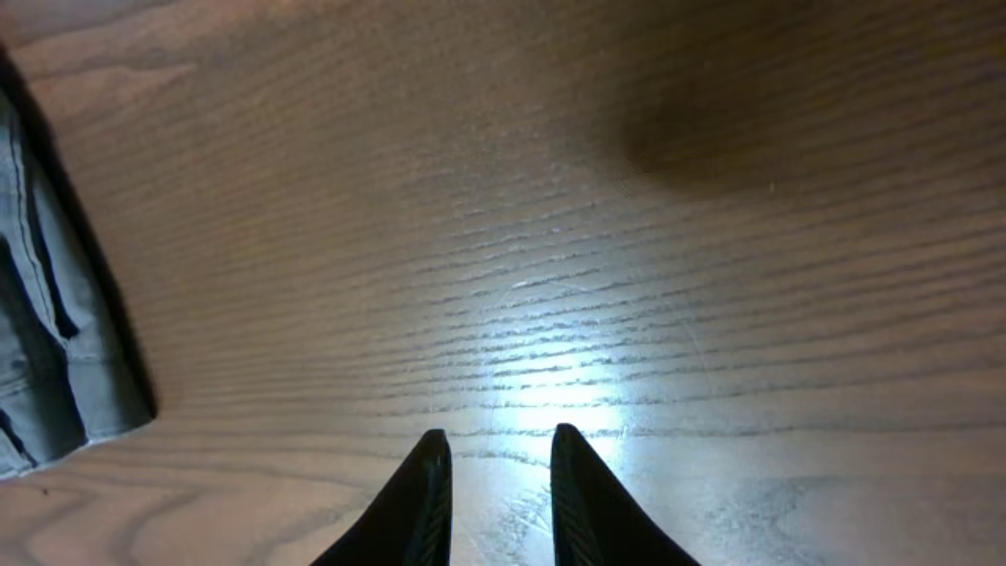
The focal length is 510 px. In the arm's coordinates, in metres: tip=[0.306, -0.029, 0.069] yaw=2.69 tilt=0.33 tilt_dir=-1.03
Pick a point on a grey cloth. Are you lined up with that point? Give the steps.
Grey cloth: at (71, 400)
Where the gripper would land: (568, 325)
Offset right in the picture ≈ -0.240 m
Offset up in the picture ≈ -0.062 m
Picture right, in the arm's axes = (cos(yaw), sin(yaw)) = (cos(2.69), sin(2.69)) = (-0.900, 0.436)
Picture up, in the arm's axes = (-sin(yaw), cos(yaw)) = (-0.436, -0.900)
Move = offset right × picture right + offset up × picture up = -0.240 × (-0.900, 0.436) + (-0.062) × (-0.436, -0.900) = (0.243, -0.049) m
Target = tip + move = (0.306, -0.029) + (0.243, -0.049) = (0.549, -0.078) m
Length of the move = √(0.243² + (-0.049)²) = 0.248 m
Lined up (within 0.02 m)? 0.248 ≥ 0.02, so no
